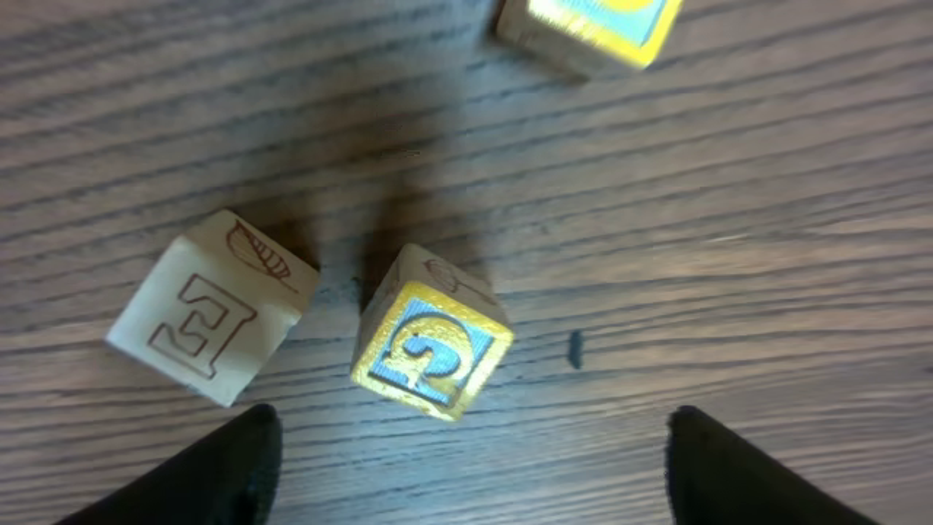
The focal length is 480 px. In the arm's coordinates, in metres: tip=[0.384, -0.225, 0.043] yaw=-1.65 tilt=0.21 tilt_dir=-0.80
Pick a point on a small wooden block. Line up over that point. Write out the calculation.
Small wooden block: pixel (585, 34)
Going straight down, the gripper lands at: (453, 384)
Offset right in the image ≈ 0.025 m
Offset up in the image ≈ 0.076 m
Image right, in the arm's axes = (cos(yaw), sin(yaw)) = (cos(-1.65), sin(-1.65)) = (-0.079, -0.997)
Image up, in the arm's axes = (-sin(yaw), cos(yaw)) = (0.997, -0.079)
Move = offset right · image right + offset up · image up = 0.025 · (-0.079, -0.997) + 0.076 · (0.997, -0.079) = (0.074, -0.031) m
Target = tip + move = (0.384, -0.225) + (0.074, -0.031) = (0.458, -0.256) m
Distance to move = √(0.074² + (-0.031)²) = 0.080 m
Lined up already (within 0.02 m)? 0.080 ≥ 0.02, so no
